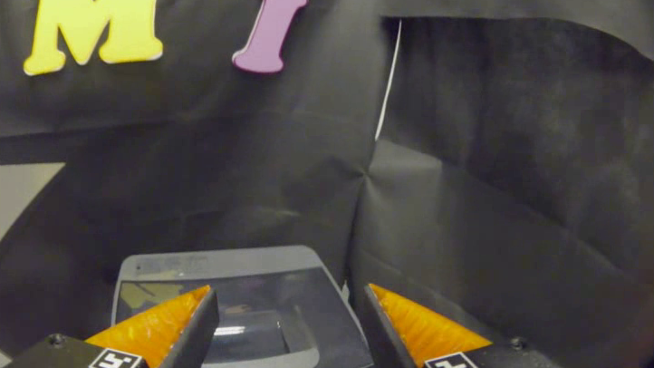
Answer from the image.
Relative to the camera, is pixel 391,229 farther off than pixel 293,15? Format: JSON
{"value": true}
Relative to the camera, is pixel 247,229 farther off than pixel 447,285? Format: JSON
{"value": true}
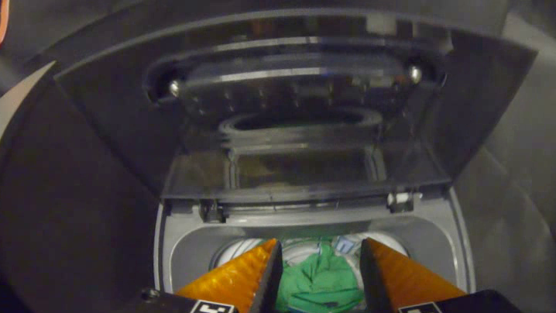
Relative to the camera, is pixel 403,172 farther off than pixel 204,96? Format: JSON
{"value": true}
Relative to the camera, is pixel 519,132 farther off than pixel 206,156? Format: JSON
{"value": true}
